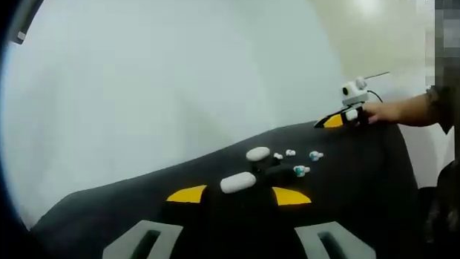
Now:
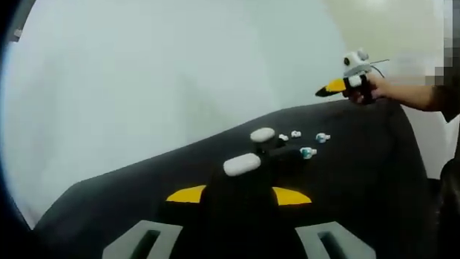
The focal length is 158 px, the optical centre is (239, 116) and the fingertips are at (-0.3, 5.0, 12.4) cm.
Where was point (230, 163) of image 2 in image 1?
[227, 181]
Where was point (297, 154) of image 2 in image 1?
[291, 172]
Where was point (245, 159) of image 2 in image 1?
[240, 177]
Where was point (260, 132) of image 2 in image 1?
[255, 151]
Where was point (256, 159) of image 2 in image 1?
[251, 177]
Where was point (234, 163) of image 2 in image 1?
[230, 181]
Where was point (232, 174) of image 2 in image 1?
[228, 191]
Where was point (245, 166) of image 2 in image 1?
[241, 184]
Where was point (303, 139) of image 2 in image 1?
[297, 158]
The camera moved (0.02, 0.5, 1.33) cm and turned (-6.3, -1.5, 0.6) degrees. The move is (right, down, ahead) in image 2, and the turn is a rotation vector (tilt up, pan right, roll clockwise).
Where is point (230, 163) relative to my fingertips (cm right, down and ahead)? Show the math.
Match in image 1: (227, 181)
Lens distortion: small
Corrected for the turn = (227, 181) rotated by (6.3, 1.5, -0.6) degrees = (232, 162)
Shift in x = 232 − 230 = 2 px, too small to triangulate
Depth ≈ 23.8 cm
Right of the camera ≈ -1.3 cm
Down from the camera ≈ 7.4 cm
Offset = (right, down, depth) − fingertips = (-1.3, 7.4, 23.8) − (-0.3, 5.0, 12.4) = (-1.0, 2.4, 11.4) cm
Between the fingers? no
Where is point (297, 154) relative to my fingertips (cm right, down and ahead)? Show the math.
Match in image 1: (291, 172)
Lens distortion: small
Corrected for the turn = (291, 172) rotated by (6.3, 1.5, -0.6) degrees = (294, 153)
Shift in x = 294 − 297 = -3 px, too small to triangulate
Depth ≈ 22.3 cm
Right of the camera ≈ 8.8 cm
Down from the camera ≈ 5.8 cm
Offset = (right, down, depth) − fingertips = (8.8, 5.8, 22.3) − (-0.3, 5.0, 12.4) = (9.1, 0.8, 9.9) cm
Between the fingers? no
